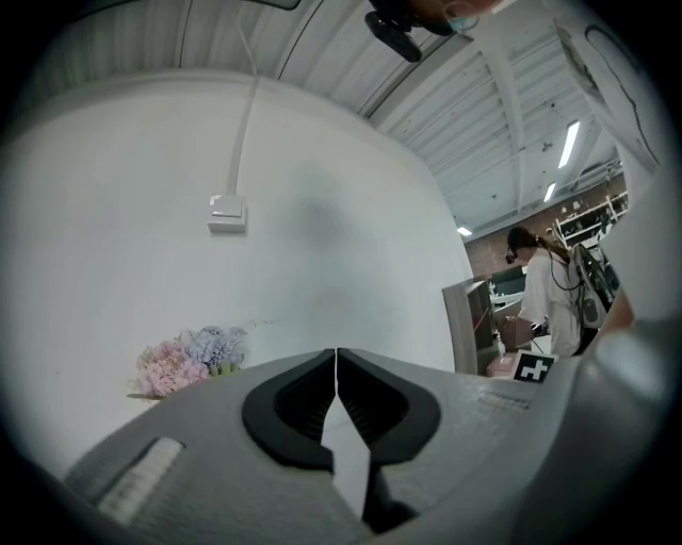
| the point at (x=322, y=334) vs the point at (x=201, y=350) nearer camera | point at (x=201, y=350) |
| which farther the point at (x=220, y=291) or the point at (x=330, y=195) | point at (x=330, y=195) |
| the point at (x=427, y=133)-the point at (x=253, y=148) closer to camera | point at (x=253, y=148) |
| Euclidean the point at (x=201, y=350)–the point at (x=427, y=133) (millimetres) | 2284 |
